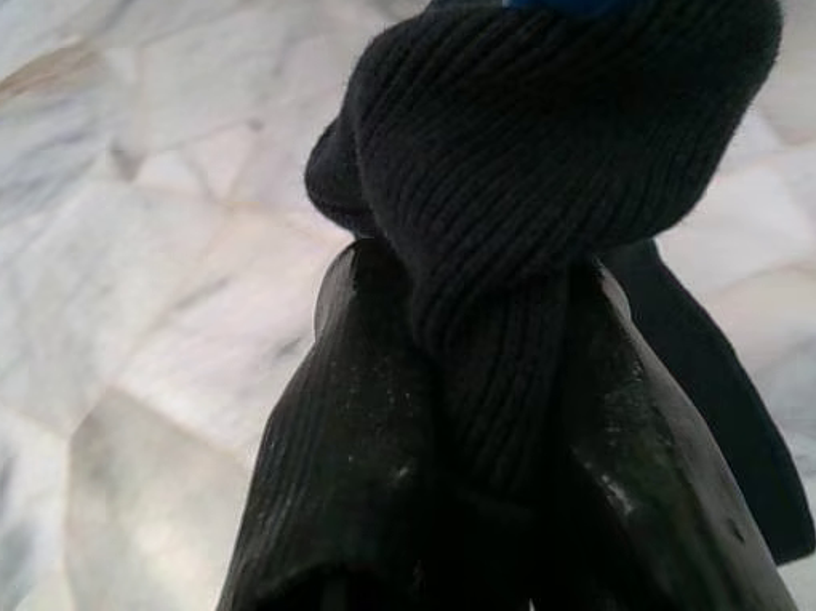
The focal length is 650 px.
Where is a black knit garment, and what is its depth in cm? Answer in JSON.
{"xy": [506, 146], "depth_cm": 5.8}
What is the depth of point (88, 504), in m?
0.785
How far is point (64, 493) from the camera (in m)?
0.796
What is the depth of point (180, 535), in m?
0.750
